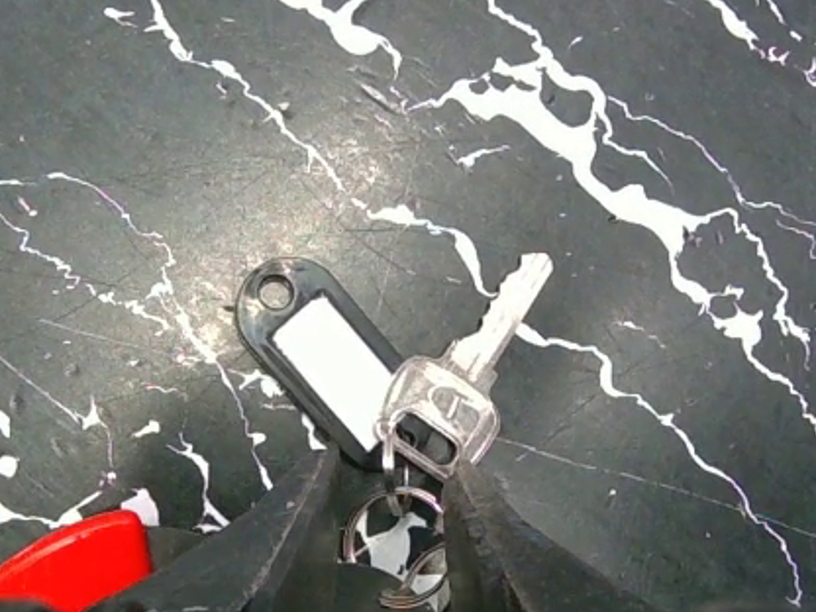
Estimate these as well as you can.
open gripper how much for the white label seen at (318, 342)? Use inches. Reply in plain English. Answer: The true width of the white label seen at (318, 342) is 0.5 in.
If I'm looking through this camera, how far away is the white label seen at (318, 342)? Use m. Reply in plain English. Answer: The camera sees the white label seen at (318, 342) at a depth of 0.152 m.
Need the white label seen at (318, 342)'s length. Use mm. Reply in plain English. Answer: Judging from the image, the white label seen at (318, 342) is about 26 mm long.
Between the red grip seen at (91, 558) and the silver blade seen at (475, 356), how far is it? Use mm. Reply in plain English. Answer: The straight-line distance between the silver blade seen at (475, 356) and the red grip seen at (91, 558) is 83 mm.
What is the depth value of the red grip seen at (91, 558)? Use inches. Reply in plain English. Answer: The distance between the lens and the red grip seen at (91, 558) is 5.2 in.
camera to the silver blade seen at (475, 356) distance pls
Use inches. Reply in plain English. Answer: Seen from the camera, the silver blade seen at (475, 356) lies at a depth of 6.3 in.
